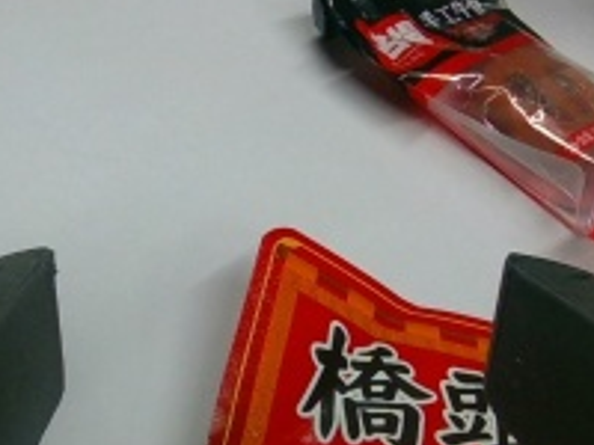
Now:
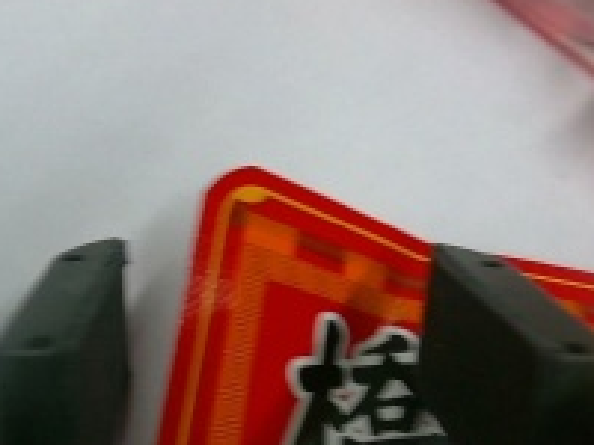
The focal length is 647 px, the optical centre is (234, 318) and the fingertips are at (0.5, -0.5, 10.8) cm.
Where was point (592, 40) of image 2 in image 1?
[566, 205]
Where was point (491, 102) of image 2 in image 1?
[497, 232]
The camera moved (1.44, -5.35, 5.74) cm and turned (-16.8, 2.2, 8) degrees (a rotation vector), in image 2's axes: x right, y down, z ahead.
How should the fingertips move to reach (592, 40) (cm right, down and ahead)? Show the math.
Same point in image 1: (566, 205)
Lens distortion: small
Without the rotation = (566, 205) rotated by (16.8, -2.2, -8) degrees = (536, -53)
Disparity in y = -53 - 40 = -93 px
Pixels from centre = -53 - 318 = -371 px
Depth = (focal length * move down - pixels from centre * move ahead) / disparity = (647 * (-5.35) - (-371) * 5.74) / (-93) = (-3461.45 - (-2129.54)) / (-93) = -1331.91 / (-93) = 14.3 cm
Right of the camera = (x - centre x) * depth / focal length = (592 - 234) * 14.3 / 647 = 7.9 cm
Down from the camera = (y - centre y) * depth / focal length = (40 - 318) * 14.3 / 647 = -6.1 cm
Offset = (right, down, depth) - fingertips = (7.9, -6.1, 14.3) - (0.5, -0.5, 10.8) = (7.4, -5.6, 3.5) cm
Between the fingers? no
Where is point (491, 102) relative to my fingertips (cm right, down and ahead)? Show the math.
Same point in image 1: (497, 232)
Lens distortion: small
Without the rotation = (497, 232) rotated by (16.8, -2.2, -8) degrees = (463, -10)
Disparity in y = -10 - 102 = -112 px
Pixels from centre = -10 - 318 = -328 px
Depth = (focal length * move down - pixels from centre * move ahead) / disparity = (647 * (-5.35) - (-328) * 5.74) / (-112) = (-3461.45 - (-1882.72)) / (-112) = -1578.73 / (-112) = 14.1 cm
Right of the camera = (x - centre x) * depth / focal length = (491 - 234) * 14.1 / 647 = 5.6 cm
Down from the camera = (y - centre y) * depth / focal length = (102 - 318) * 14.1 / 647 = -4.7 cm
Offset = (right, down, depth) - fingertips = (5.6, -4.7, 14.1) - (0.5, -0.5, 10.8) = (5.1, -4.2, 3.3) cm
Between the fingers? no
